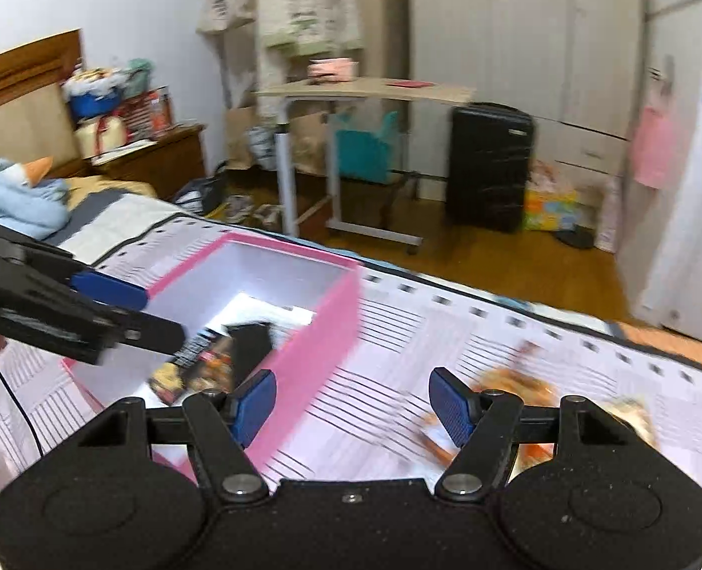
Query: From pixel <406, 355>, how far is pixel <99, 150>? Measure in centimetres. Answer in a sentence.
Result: Pixel <99, 150> lies at a distance from pixel <406, 355> of about 123.3cm.
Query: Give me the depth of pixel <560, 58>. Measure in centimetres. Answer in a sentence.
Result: The distance from the camera to pixel <560, 58> is 115.0cm.
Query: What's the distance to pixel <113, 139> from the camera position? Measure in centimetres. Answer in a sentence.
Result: The estimated depth of pixel <113, 139> from the camera is 104.7cm.
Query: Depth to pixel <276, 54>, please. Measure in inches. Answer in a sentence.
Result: The distance between the lens and pixel <276, 54> is 47.2in.
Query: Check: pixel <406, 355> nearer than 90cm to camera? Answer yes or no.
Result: Yes.
